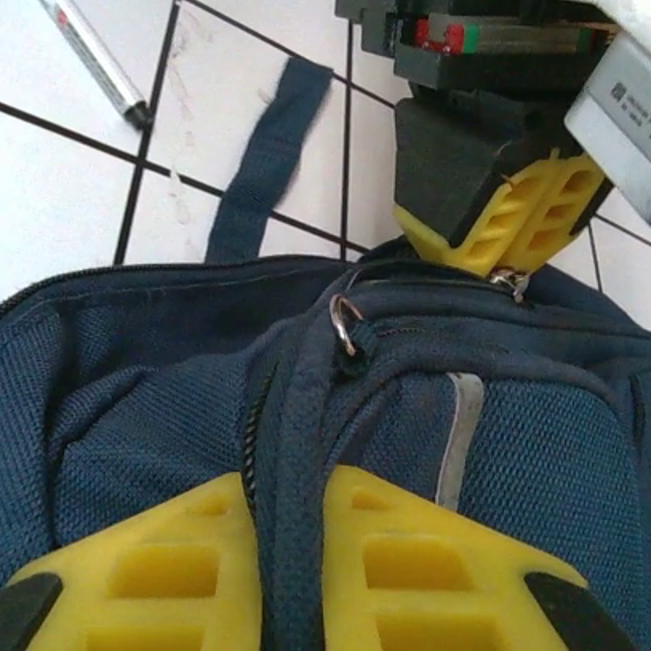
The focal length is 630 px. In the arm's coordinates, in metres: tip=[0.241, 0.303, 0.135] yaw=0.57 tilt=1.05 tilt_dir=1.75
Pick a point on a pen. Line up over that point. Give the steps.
Pen: pixel (56, 3)
Going straight down, the gripper lands at: (55, 551)
Offset right in the picture ≈ -0.031 m
Offset up in the picture ≈ 0.199 m
Picture right, in the arm's axes = (cos(yaw), sin(yaw)) = (cos(0.57), sin(0.57)) = (0.842, 0.540)
Picture up, in the arm's axes = (-sin(yaw), cos(yaw)) = (-0.540, 0.842)
Move = offset right × picture right + offset up × picture up = -0.031 × (0.842, 0.540) + 0.199 × (-0.540, 0.842) = (-0.134, 0.151) m
Target = tip + move = (0.241, 0.303) + (-0.134, 0.151) = (0.107, 0.454) m
Length of the move = √((-0.134)² + 0.151²) = 0.202 m
Lined up before the move (within 0.02 m)? 0.202 ≥ 0.02, so no
